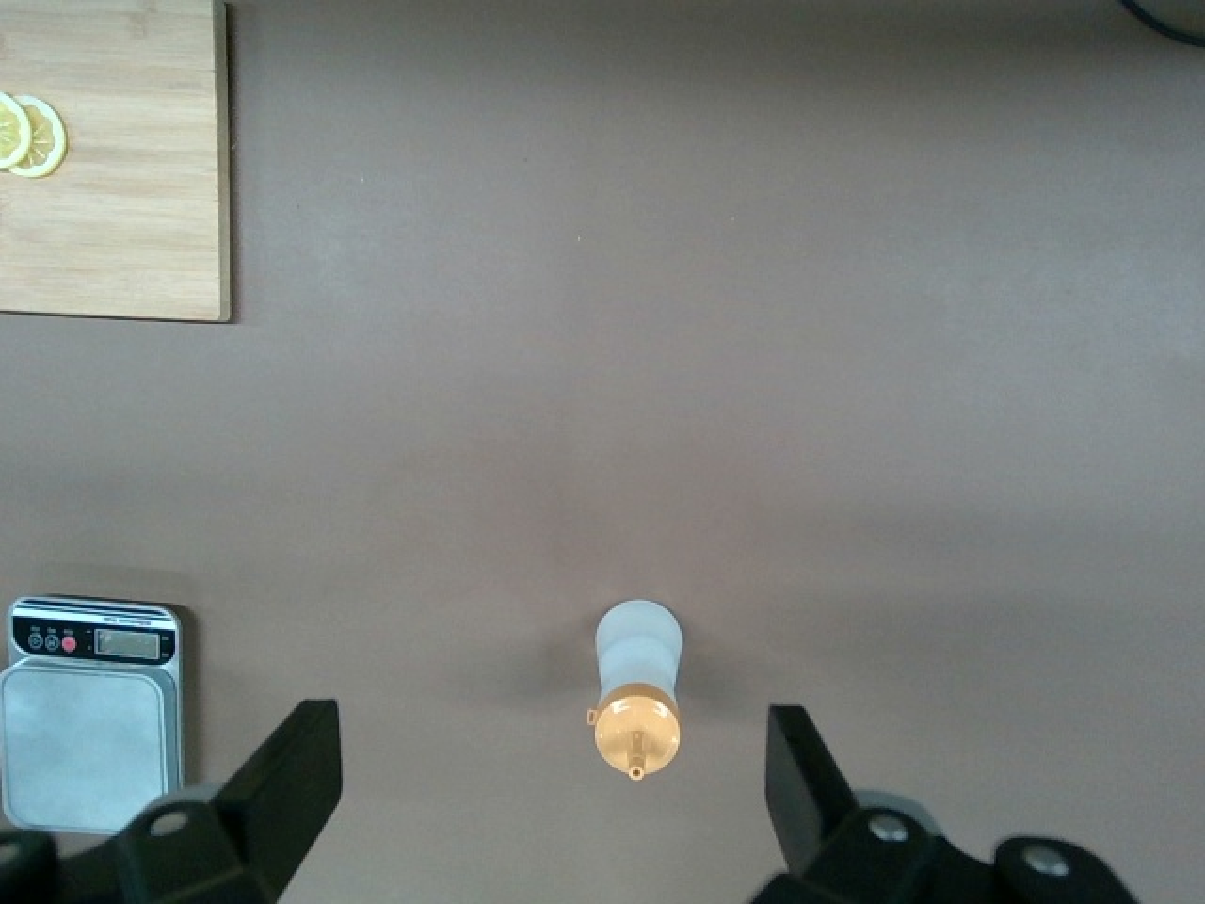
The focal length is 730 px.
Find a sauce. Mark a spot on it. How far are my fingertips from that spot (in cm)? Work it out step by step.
Where the fingertips would meet: pixel (558, 720), depth ≈ 16.4 cm
Sauce: pixel (637, 688), depth ≈ 46.3 cm
Forward = object depth − fingertip depth = 46.3 − 16.4 = 29.9 cm
Right of the fingertips ≈ 3.0 cm
Down from the fingertips ≈ 8.9 cm
Distance = √(forward² + right² + down²) = √(29.9² + 3.0² + 8.9²) = 31.3 cm
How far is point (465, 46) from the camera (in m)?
0.55
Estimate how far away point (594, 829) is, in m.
0.63
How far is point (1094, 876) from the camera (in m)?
0.09
